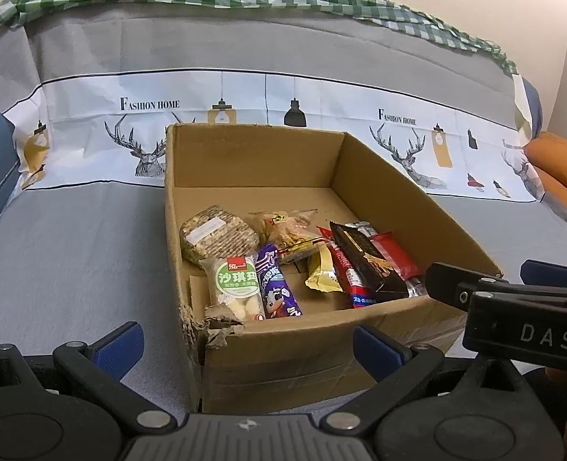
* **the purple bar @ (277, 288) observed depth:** 29.8cm
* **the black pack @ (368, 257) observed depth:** 33.0cm
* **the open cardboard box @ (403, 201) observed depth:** 38.5cm
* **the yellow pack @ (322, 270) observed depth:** 31.9cm
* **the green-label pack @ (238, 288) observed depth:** 27.0cm
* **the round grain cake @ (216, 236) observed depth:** 34.0cm
